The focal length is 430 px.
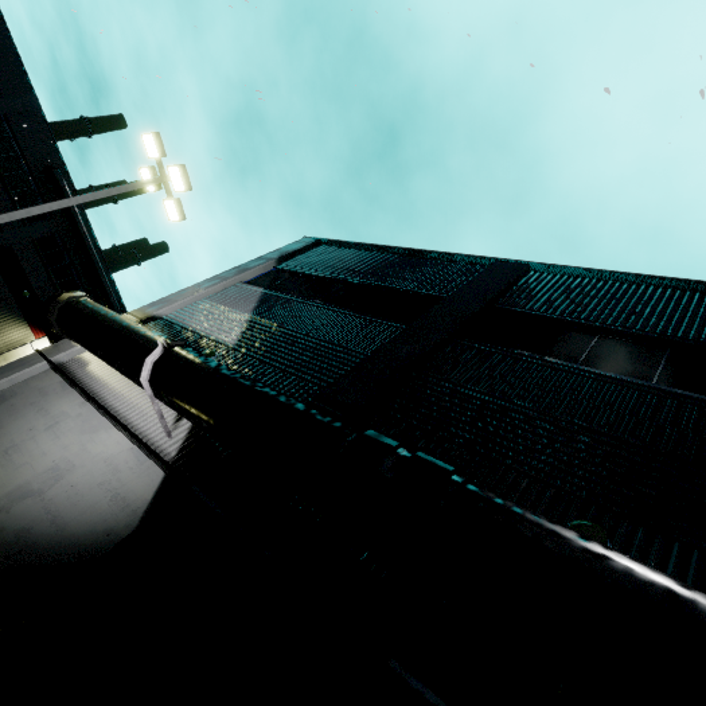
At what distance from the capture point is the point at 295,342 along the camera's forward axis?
1010 centimetres

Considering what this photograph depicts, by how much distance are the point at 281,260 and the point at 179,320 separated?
475 centimetres

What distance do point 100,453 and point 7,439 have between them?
95.3 inches

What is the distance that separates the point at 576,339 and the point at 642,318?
147 centimetres

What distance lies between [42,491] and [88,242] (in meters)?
31.4

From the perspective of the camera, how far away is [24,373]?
10.2m

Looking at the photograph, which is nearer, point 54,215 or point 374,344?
point 374,344

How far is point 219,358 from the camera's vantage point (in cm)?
988

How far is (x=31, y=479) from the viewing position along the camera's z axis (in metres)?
7.10

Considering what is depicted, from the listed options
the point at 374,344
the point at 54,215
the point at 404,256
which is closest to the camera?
the point at 374,344

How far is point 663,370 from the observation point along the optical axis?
7.79 metres

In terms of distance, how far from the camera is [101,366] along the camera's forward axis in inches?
405

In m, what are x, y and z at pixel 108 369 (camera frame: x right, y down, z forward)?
(-5.94, 0.37, 10.12)

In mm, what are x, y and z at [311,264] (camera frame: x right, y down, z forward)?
(-1491, -3125, 14827)

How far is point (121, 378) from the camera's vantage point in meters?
9.65

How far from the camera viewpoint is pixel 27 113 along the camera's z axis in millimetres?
28154

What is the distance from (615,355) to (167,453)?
327 inches

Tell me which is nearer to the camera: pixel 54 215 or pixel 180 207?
pixel 180 207

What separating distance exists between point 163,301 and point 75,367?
3.39 metres

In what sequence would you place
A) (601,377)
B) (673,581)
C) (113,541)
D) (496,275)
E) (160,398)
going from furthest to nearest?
(496,275) > (601,377) > (160,398) > (113,541) > (673,581)

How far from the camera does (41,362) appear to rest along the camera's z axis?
10.4m

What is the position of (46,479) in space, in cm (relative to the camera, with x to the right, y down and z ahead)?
(-518, 211, 706)
